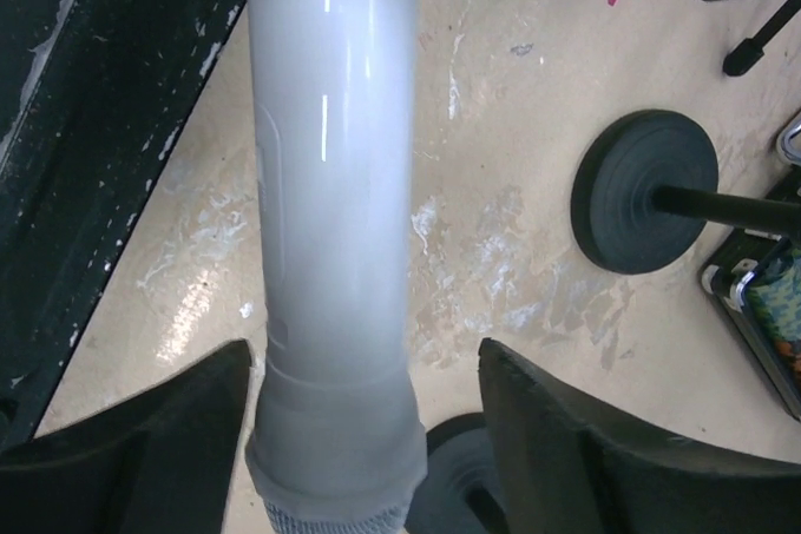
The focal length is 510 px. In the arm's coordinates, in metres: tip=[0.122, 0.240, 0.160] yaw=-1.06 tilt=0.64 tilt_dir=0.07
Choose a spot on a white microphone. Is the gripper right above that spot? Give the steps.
White microphone: pixel (335, 445)
Going straight down, the gripper lands at: (361, 378)
Gap right in the image ≈ -0.015 m
Gap up in the image ≈ -0.002 m
Image right, in the arm's axes = (cos(yaw), sin(yaw)) = (cos(-1.06), sin(-1.06)) = (0.489, -0.872)
Image up, in the arm's axes = (-sin(yaw), cos(yaw)) = (0.872, 0.489)
Move = gap right · image right + gap up · image up = -0.015 · (0.489, -0.872) + (-0.002) · (0.872, 0.489) = (-0.009, 0.012) m
Target = tip + move = (0.122, 0.240) + (-0.009, 0.012) = (0.113, 0.252) m
Length of the move = √((-0.009)² + 0.012²) = 0.015 m
Lined up (within 0.02 m)? 0.015 < 0.02, so yes
